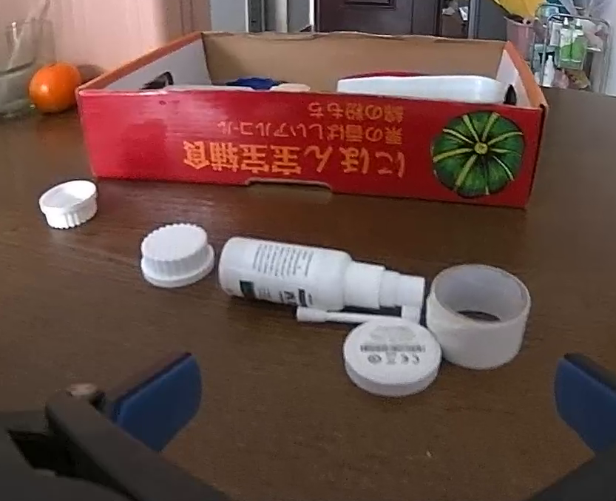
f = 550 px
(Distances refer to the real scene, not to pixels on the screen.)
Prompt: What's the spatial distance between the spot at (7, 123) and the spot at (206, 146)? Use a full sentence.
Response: Measured point to point, the spot at (7, 123) and the spot at (206, 146) are 14.0 inches apart.

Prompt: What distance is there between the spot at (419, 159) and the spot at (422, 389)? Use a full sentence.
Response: The real-world distance between the spot at (419, 159) and the spot at (422, 389) is approximately 6.9 inches.

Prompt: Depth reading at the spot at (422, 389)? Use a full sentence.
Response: The estimated depth of the spot at (422, 389) from the camera is 8.8 inches.

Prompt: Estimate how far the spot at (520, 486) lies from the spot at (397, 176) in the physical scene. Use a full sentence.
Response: The Euclidean distance from the spot at (397, 176) to the spot at (520, 486) measures 9.0 inches.

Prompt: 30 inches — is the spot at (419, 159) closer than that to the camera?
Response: yep

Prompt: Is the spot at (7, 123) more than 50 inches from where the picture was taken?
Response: nope

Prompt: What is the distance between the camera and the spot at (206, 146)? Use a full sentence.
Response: The depth of the spot at (206, 146) is 15.0 inches.

